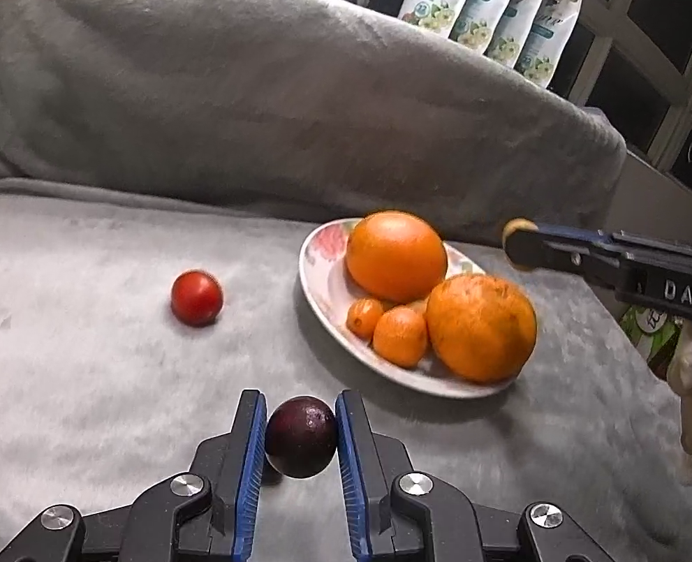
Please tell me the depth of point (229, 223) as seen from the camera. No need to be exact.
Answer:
~35 cm
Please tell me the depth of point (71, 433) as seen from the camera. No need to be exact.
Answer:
~16 cm
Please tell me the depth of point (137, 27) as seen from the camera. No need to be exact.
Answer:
~24 cm
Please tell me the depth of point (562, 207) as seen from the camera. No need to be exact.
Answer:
~49 cm
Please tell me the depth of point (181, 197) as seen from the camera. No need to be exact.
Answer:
~35 cm
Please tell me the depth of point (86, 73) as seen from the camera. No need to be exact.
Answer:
~24 cm
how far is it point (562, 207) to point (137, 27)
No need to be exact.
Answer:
~50 cm
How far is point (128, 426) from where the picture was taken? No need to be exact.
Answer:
~18 cm
